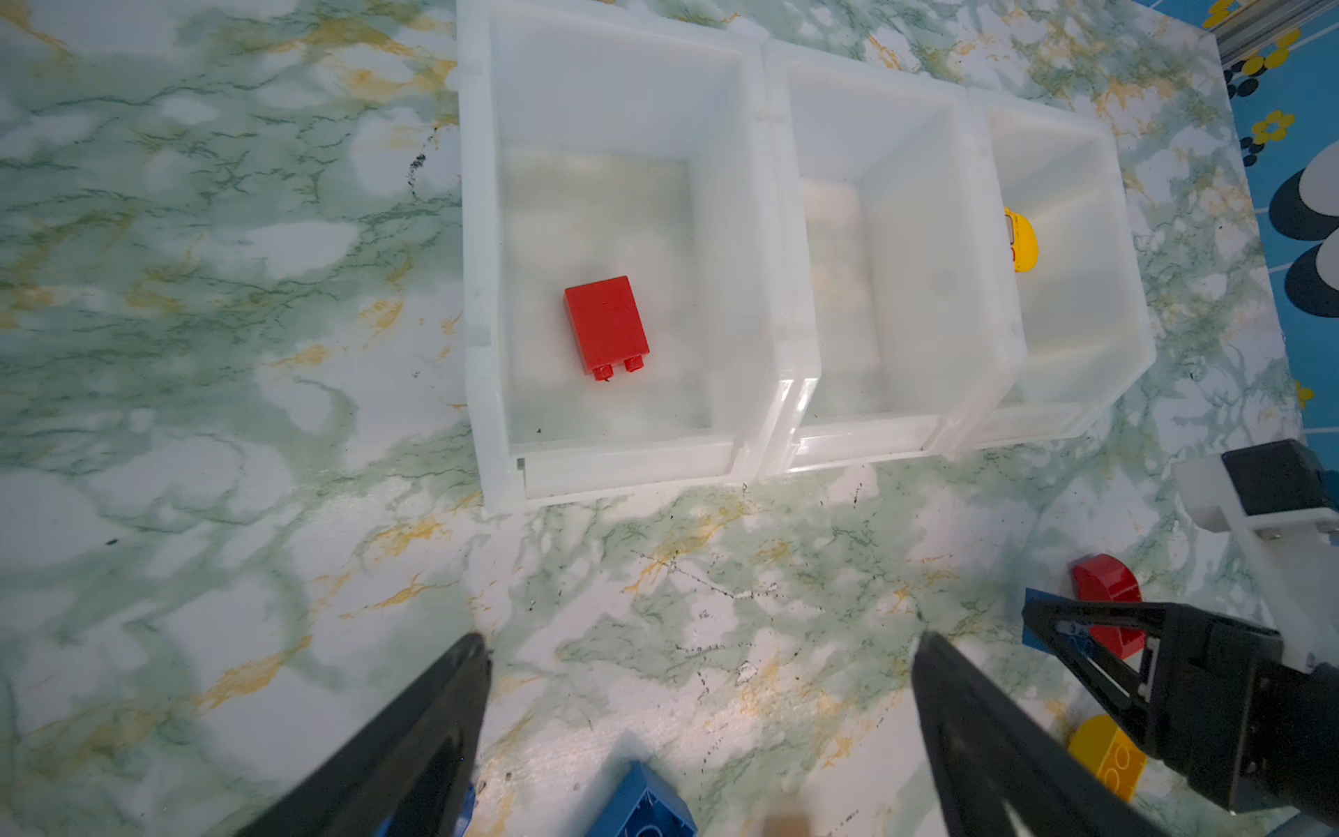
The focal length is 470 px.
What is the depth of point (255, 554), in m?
0.184
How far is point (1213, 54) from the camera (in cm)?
54.2
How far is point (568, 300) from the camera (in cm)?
22.2
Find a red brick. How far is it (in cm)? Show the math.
Pixel: (607, 326)
Endpoints: (594, 282), (618, 364)
Apparent size = √((618 − 594)² + (364 − 282)²) = 85 px
Actual size ≈ 3.9 cm
Distance from the camera = focal length × actual size ÷ apparent size = 470 × 3.9 ÷ 85 = 21.6 cm
